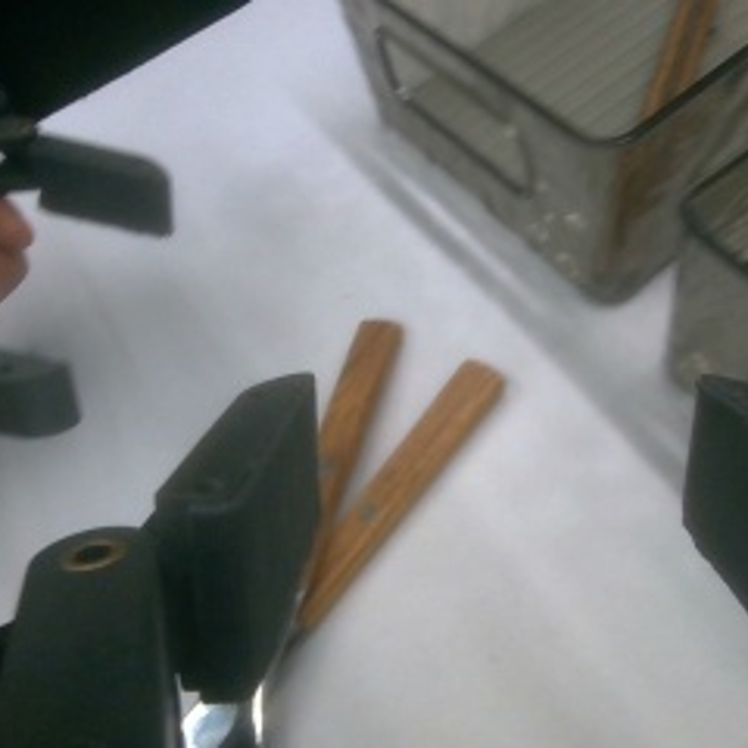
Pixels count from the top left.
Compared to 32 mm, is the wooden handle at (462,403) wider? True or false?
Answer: False
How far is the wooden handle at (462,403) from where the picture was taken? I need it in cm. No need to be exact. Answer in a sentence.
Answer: Looking through the camera, the wooden handle at (462,403) is about 22 cm away.
